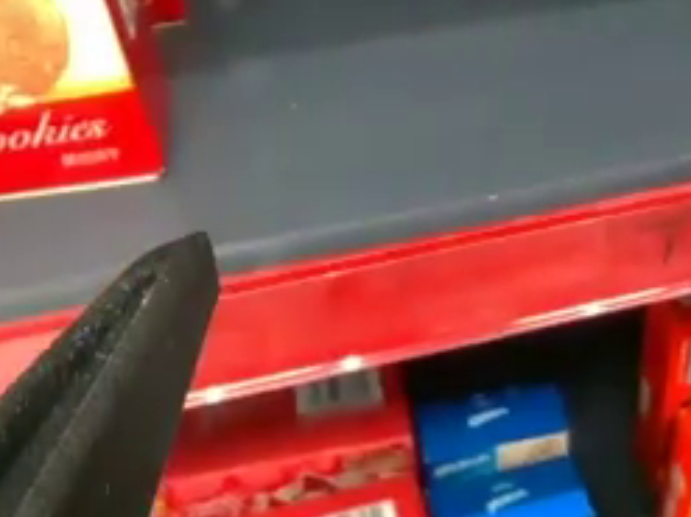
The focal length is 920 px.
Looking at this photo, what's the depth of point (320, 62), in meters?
0.403 meters

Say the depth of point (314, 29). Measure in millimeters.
421 millimeters

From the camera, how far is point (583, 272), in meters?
0.323 meters

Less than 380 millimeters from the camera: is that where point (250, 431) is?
no

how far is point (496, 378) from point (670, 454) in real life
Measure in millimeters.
132 millimeters

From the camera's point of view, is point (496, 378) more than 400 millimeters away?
yes

